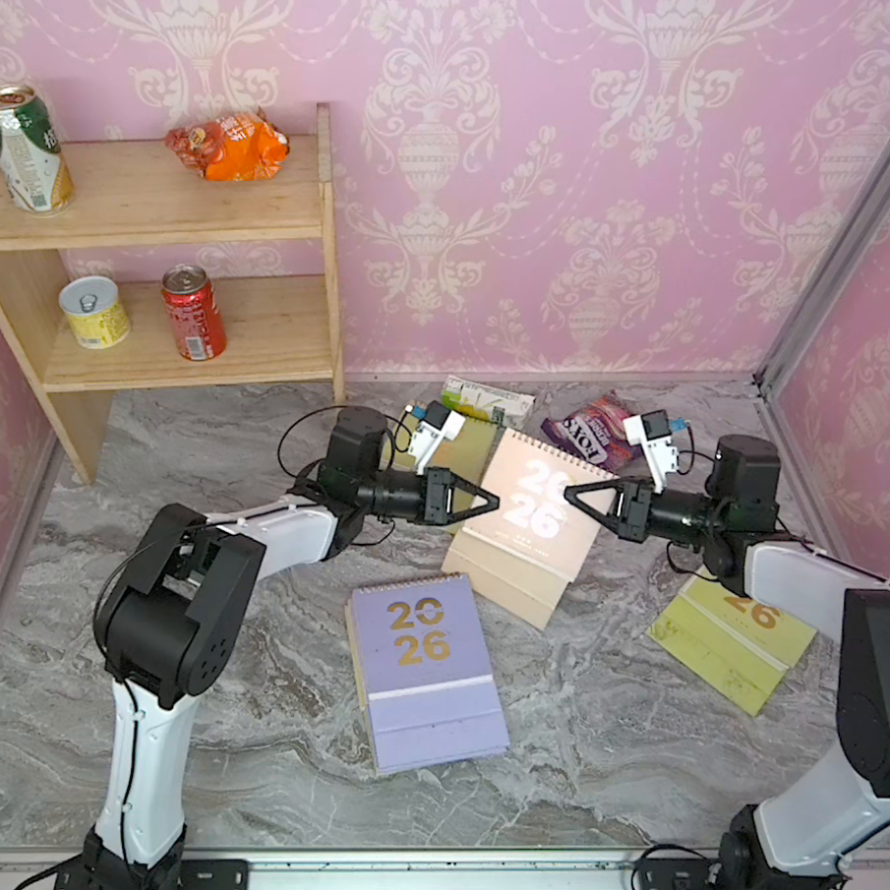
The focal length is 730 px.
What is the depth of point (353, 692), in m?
0.894
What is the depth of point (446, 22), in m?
0.832
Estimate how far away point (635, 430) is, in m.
0.825
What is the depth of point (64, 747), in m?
0.859
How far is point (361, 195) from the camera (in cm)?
99.7
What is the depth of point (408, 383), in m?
1.237
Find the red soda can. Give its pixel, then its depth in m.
(196, 310), 0.883 m
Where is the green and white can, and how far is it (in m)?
(17, 125), 0.711 m
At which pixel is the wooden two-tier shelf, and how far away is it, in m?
(124, 196), 0.821 m
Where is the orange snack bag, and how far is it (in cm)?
(250, 147), 77.9 cm
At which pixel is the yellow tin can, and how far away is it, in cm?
(93, 307), 93.8 cm
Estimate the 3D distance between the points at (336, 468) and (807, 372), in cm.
84.0
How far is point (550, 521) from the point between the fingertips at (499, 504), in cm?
6.4
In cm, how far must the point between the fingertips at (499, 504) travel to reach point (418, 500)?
10.8
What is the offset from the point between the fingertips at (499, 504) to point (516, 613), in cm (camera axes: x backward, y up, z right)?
-3.6, -13.9, 2.8
